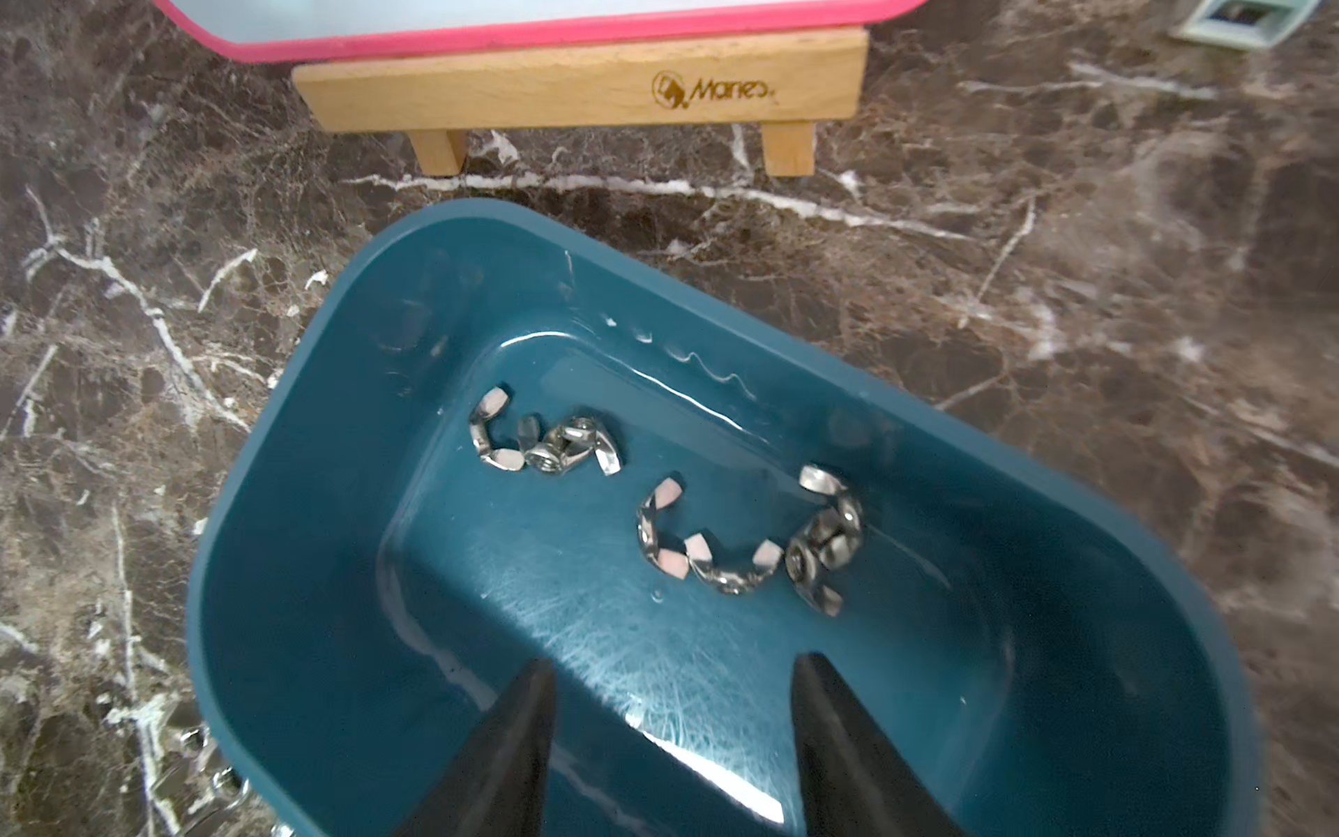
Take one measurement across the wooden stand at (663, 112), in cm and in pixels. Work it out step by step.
Real span: about 16.6 cm
Edge pixels: (379, 131), (858, 99)
Apparent span = sqrt((858 - 379)^2 + (131 - 99)^2) = 480 px
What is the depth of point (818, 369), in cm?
11.2
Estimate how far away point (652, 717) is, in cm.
16.9
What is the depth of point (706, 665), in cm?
16.8
